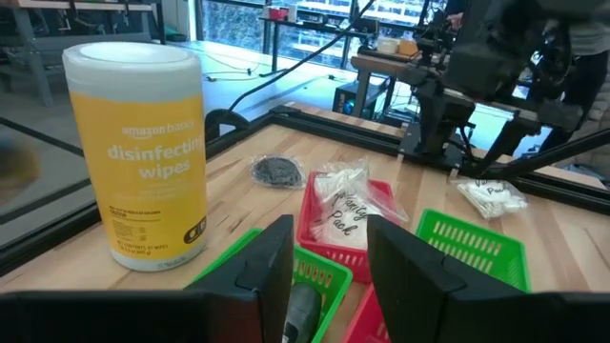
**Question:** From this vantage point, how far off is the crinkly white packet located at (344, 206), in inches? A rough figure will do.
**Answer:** Approximately 15 in

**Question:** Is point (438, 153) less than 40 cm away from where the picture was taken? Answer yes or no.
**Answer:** No

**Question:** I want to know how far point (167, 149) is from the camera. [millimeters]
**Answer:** Approximately 265 mm

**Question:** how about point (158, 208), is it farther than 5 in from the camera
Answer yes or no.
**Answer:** Yes

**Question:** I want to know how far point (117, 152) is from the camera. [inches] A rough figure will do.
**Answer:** Approximately 10 in

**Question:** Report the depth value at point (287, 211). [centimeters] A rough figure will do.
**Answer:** Approximately 45 cm

